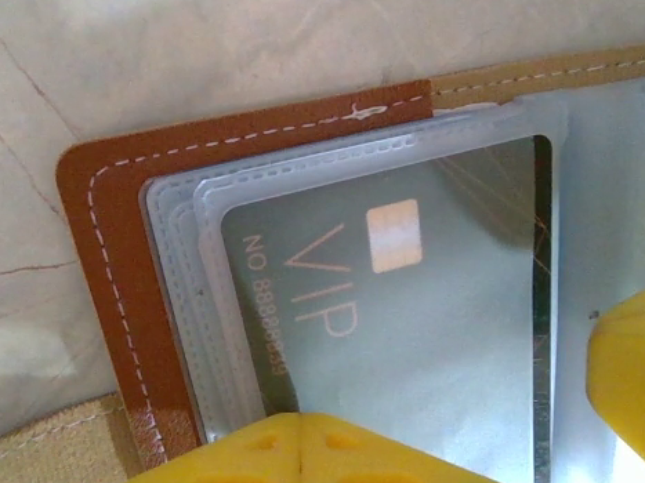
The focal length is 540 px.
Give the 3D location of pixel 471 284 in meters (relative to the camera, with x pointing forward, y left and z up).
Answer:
(0.096, -0.026, -0.008)

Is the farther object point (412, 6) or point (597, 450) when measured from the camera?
point (597, 450)

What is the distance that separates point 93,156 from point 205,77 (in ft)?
0.064

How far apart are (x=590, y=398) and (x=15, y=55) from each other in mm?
102

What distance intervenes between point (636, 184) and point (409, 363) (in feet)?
0.174

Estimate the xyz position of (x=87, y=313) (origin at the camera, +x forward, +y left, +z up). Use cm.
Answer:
(8.3, 3.7, -1.1)

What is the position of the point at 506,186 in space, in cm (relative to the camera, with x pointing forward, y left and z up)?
(9.2, -3.1, 0.9)

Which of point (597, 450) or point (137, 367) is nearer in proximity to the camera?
point (137, 367)

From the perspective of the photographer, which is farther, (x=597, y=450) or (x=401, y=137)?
(x=597, y=450)

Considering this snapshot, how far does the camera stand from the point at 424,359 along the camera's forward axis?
9.7cm

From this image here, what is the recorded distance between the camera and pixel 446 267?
93 mm

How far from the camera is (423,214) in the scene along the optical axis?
0.088m

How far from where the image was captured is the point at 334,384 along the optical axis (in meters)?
0.093

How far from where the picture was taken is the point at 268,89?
3.21 inches

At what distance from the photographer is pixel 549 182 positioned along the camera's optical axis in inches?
3.78

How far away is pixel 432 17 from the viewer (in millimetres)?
86

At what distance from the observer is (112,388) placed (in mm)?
89

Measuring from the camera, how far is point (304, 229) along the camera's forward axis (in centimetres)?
8.3

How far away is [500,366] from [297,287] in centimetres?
4.5

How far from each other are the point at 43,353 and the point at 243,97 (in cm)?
5.1
